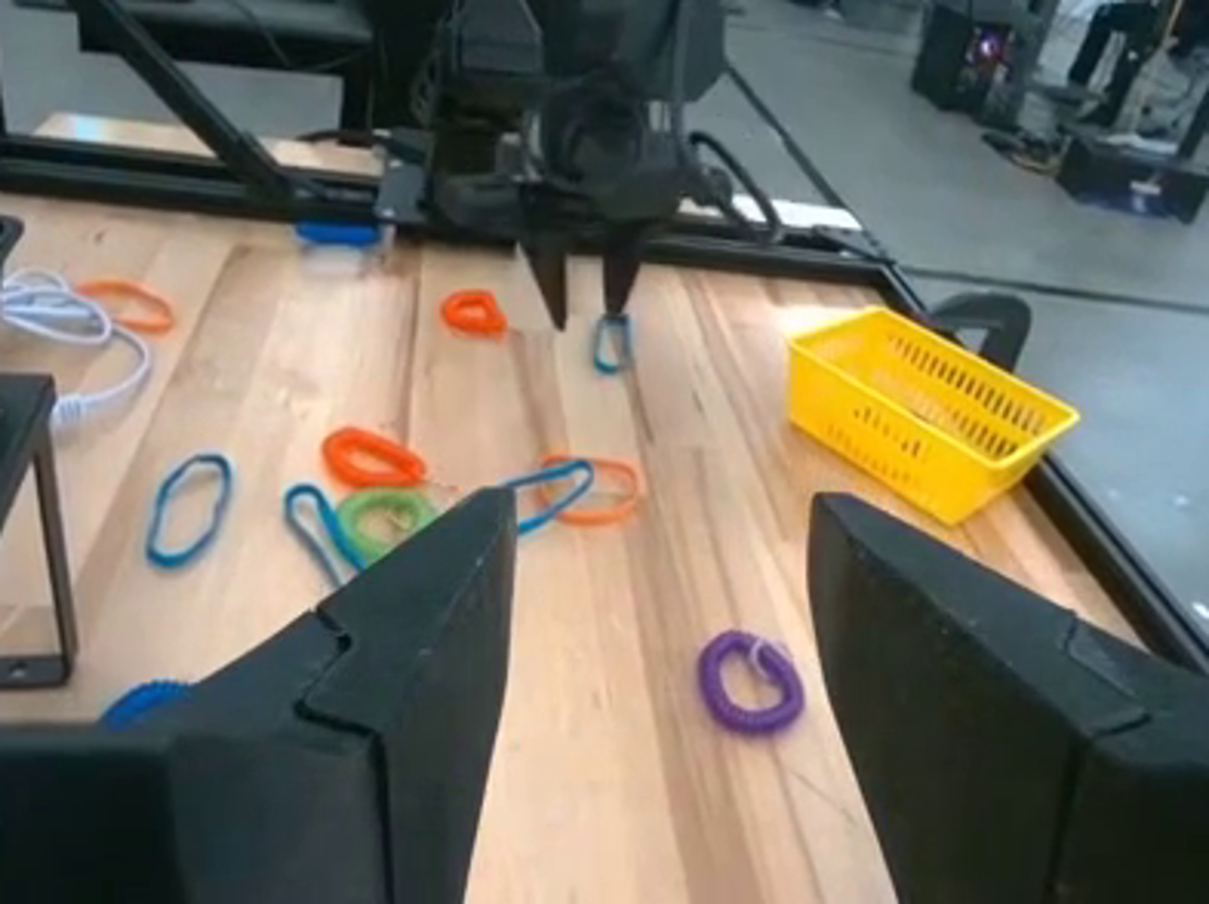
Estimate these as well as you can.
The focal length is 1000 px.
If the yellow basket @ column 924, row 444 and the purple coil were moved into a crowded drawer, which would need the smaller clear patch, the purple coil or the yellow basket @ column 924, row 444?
the purple coil
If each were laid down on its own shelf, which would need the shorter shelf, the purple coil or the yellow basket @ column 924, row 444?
the purple coil
